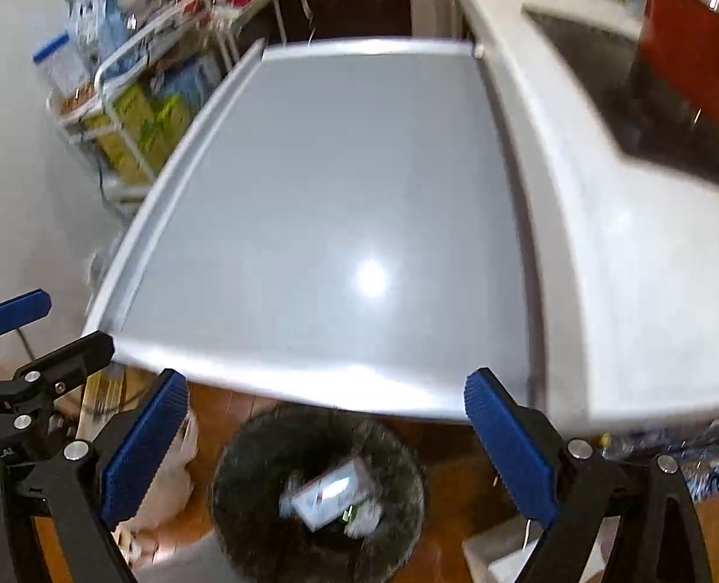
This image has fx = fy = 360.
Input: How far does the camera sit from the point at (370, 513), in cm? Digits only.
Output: 51.6
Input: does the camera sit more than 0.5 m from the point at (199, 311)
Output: No.
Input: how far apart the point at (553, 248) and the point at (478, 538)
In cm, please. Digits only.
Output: 85.1
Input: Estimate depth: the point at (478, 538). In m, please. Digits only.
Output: 0.707
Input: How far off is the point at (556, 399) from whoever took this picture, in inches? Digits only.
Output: 5.6
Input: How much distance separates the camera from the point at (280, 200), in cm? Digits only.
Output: 33.7
